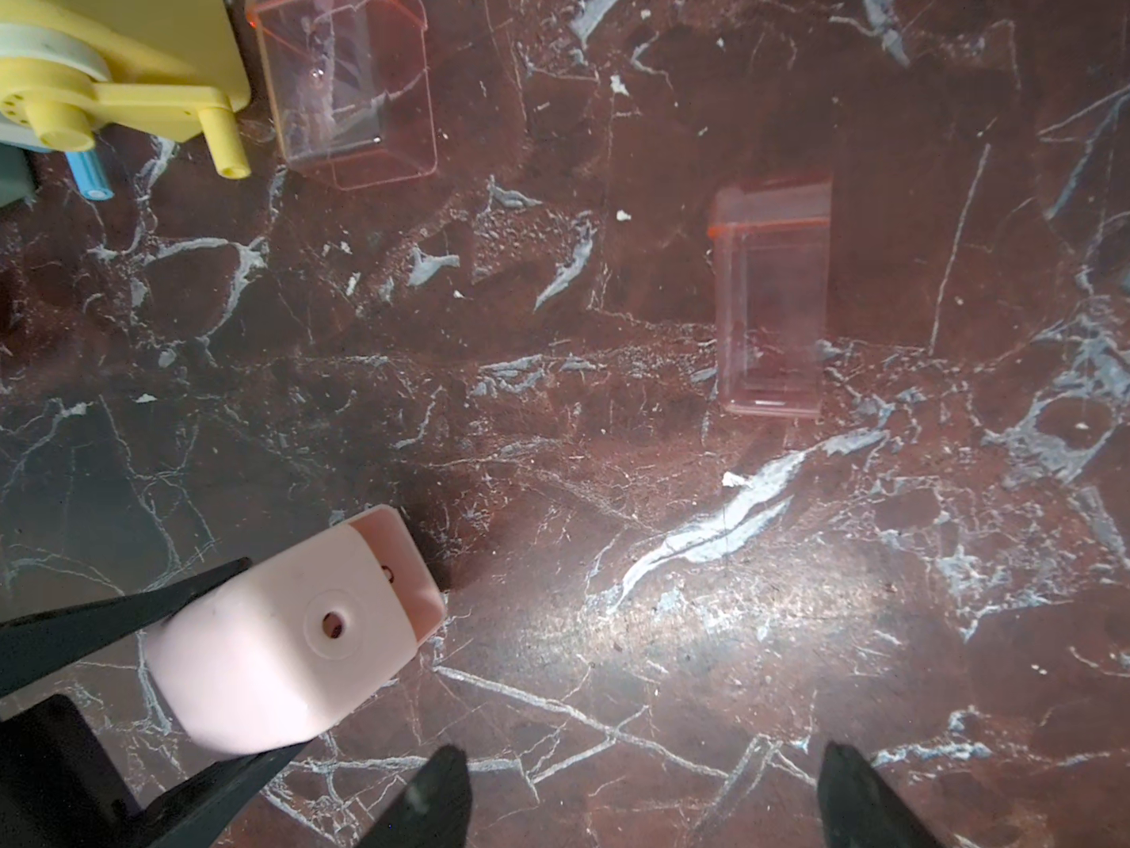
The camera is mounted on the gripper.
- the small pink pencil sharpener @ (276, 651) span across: 5.2 centimetres
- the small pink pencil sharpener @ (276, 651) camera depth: 16.1 centimetres
